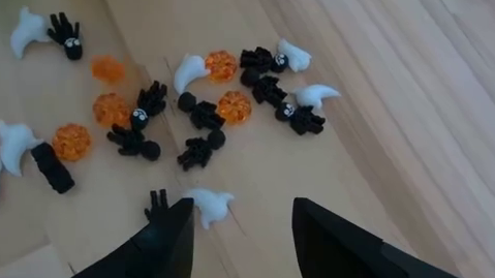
the orange pumpkin trinket located at (70, 143) how wide 2.2 centimetres
